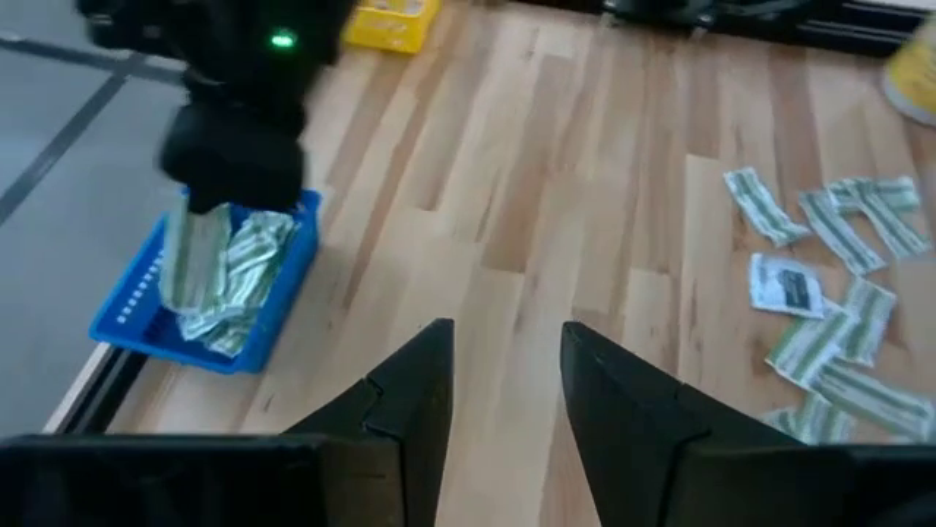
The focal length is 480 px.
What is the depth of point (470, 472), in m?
0.33
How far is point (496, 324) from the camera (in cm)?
38.6
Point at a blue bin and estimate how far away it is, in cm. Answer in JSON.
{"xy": [135, 324], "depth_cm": 34.8}
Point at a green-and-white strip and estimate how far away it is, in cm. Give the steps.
Pixel: (768, 218)
Edges: (730, 173), (793, 240)
Span in the image = √((793 − 730)² + (240 − 173)²) = 92 px
Actual span ≈ 8.5 cm
Distance = focal length × actual span / span in the image = 480 × 8.5 / 92 = 44.3 cm
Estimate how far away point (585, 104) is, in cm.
50.5
